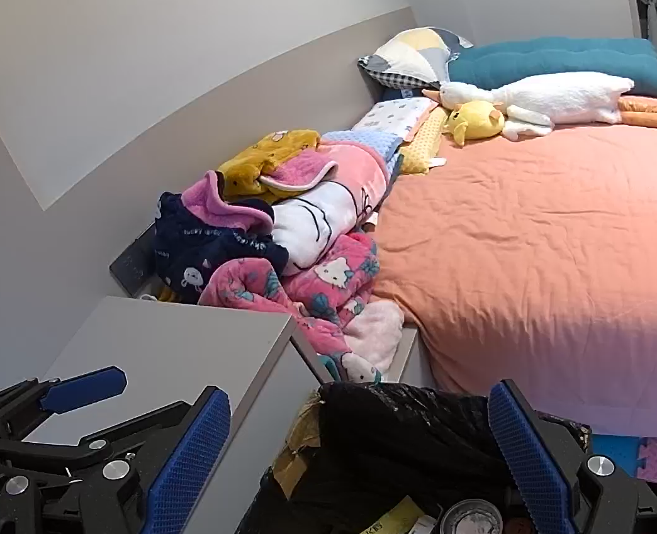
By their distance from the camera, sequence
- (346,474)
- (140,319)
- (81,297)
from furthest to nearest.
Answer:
(81,297) → (140,319) → (346,474)

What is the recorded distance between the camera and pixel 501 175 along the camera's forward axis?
0.994 m

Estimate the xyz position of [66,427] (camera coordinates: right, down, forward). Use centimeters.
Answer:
(-38.2, 21.9, 42.0)

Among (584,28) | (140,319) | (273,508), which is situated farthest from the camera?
(584,28)

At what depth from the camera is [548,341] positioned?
24.70 inches

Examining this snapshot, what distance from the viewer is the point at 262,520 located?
1.155 ft

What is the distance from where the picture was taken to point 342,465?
464 millimetres

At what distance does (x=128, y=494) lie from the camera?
72 mm

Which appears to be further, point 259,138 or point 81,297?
point 259,138

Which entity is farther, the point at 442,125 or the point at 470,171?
the point at 442,125

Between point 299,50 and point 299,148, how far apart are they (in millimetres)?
543

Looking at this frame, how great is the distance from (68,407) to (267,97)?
3.580ft

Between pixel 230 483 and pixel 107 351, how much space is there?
327 mm

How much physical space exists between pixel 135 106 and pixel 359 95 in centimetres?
108.3

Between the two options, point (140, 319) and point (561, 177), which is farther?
point (561, 177)

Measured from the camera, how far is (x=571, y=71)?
1.165 meters

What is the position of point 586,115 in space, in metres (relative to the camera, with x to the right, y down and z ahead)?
(0.869, -0.540, 1.028)

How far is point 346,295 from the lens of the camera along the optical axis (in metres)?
0.735

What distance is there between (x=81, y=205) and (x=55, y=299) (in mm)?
186

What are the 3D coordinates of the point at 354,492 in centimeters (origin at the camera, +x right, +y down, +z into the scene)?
(3.1, 31.3, 46.9)

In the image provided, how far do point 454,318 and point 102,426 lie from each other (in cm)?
63.6

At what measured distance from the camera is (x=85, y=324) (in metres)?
0.639

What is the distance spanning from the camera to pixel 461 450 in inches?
14.39
